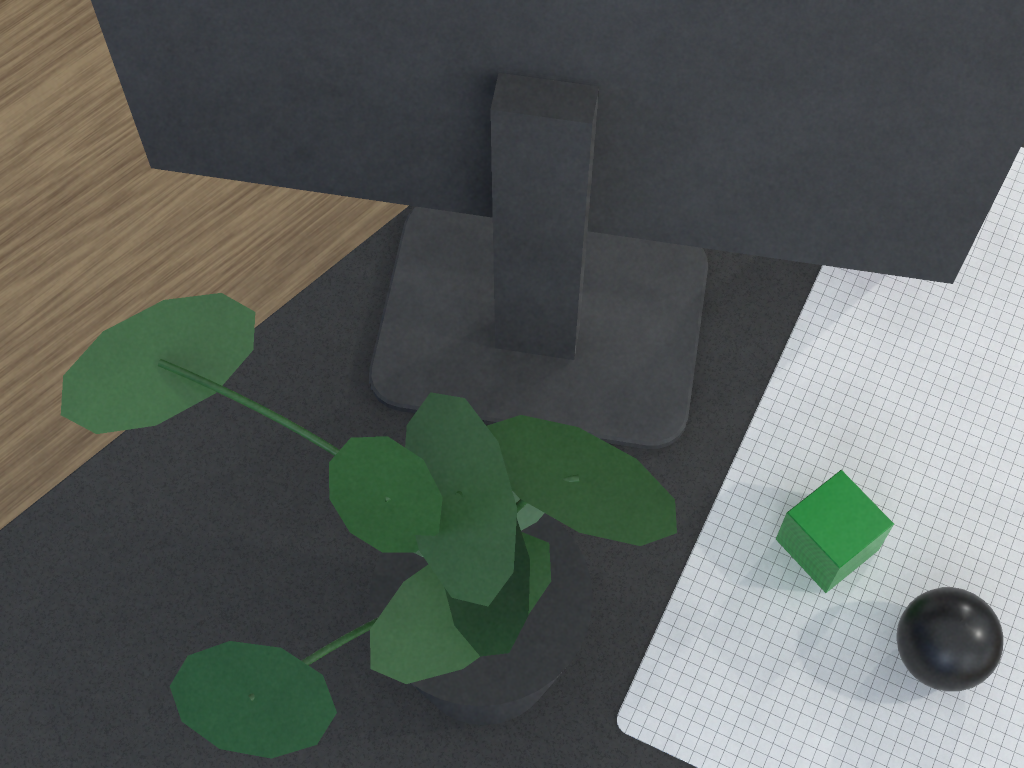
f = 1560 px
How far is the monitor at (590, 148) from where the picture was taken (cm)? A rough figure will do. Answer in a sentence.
The picture puts the monitor at (590, 148) at a depth of 85cm.
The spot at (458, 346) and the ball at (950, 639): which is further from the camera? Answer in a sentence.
Between the ball at (950, 639) and the spot at (458, 346), the one that lies farther from the camera is the spot at (458, 346).
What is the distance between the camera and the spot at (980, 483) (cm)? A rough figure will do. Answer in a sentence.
The camera sees the spot at (980, 483) at a depth of 104cm.
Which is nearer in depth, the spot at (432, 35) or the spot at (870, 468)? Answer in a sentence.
Of the two, the spot at (432, 35) and the spot at (870, 468), the one nearest the camera is the spot at (432, 35).
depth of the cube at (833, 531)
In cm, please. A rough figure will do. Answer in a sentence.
The distance between the lens and the cube at (833, 531) is 97cm.
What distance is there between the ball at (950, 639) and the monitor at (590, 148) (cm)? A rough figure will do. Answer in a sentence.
Measured in 3D, the distance from the ball at (950, 639) to the monitor at (590, 148) is 36cm.
